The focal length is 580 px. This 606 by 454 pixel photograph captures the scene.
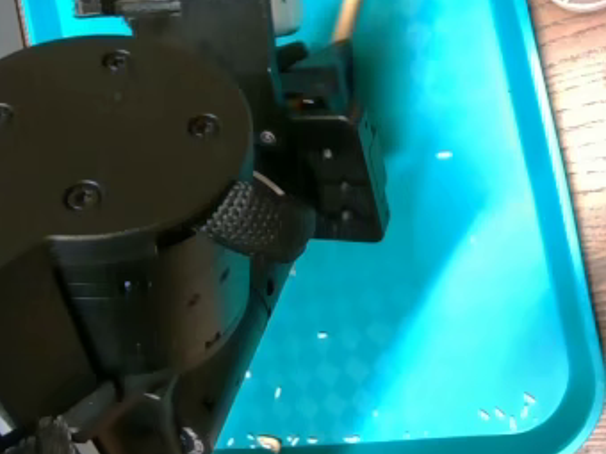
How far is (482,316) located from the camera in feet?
0.901

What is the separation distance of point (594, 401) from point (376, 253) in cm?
12.3

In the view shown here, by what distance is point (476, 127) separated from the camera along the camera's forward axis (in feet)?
0.885

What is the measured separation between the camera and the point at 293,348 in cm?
32.6

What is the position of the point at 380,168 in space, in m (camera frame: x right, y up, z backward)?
(0.032, 0.024, -0.231)

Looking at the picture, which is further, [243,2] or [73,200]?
[243,2]

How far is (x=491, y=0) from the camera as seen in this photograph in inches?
10.37

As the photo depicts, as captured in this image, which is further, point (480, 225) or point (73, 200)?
point (480, 225)

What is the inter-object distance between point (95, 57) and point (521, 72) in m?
0.197

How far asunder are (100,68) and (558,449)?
240 mm

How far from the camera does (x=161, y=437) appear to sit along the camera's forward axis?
0.166 metres

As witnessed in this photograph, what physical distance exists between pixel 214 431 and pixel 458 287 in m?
0.149

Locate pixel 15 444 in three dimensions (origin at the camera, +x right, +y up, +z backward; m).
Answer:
(-0.040, -0.031, -0.083)

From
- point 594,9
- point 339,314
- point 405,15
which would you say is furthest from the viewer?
point 339,314

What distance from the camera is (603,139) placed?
24.5cm

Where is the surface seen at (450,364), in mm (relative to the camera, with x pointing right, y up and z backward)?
(74, -69, -284)

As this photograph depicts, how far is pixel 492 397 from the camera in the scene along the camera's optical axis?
0.900 feet

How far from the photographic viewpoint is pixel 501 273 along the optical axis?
26.9 centimetres

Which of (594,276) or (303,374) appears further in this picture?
(303,374)

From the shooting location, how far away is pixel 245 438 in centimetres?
34.7

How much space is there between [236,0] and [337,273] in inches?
6.48

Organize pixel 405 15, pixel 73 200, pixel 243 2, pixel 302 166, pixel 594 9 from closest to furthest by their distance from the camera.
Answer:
1. pixel 73 200
2. pixel 243 2
3. pixel 302 166
4. pixel 594 9
5. pixel 405 15

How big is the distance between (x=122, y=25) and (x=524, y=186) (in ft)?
0.834
